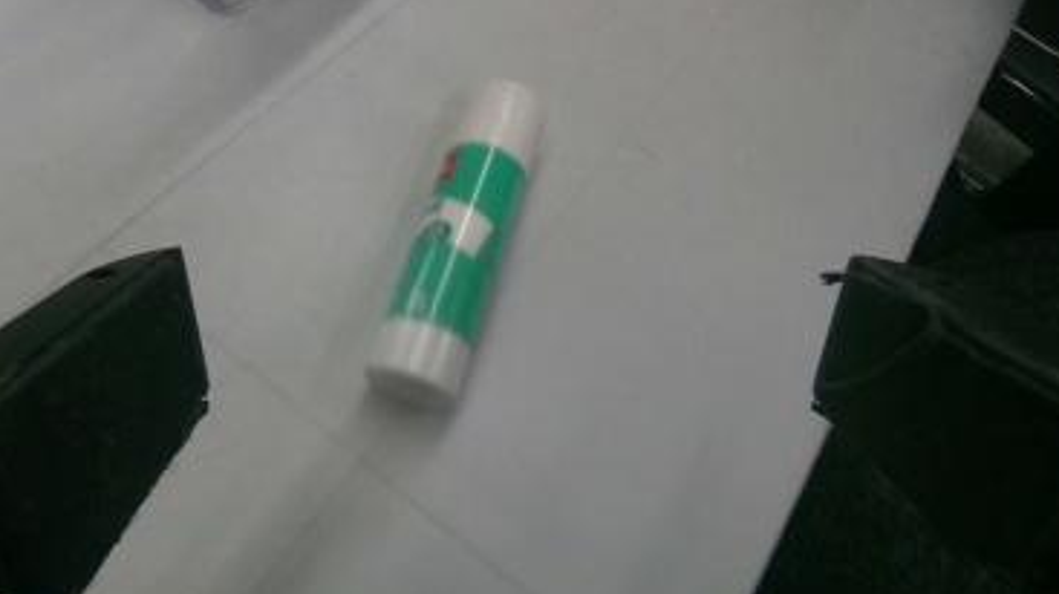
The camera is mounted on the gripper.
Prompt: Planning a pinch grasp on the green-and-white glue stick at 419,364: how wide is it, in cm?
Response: Approx. 2.2 cm.

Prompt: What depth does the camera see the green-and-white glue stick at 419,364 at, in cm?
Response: Approx. 15.1 cm.

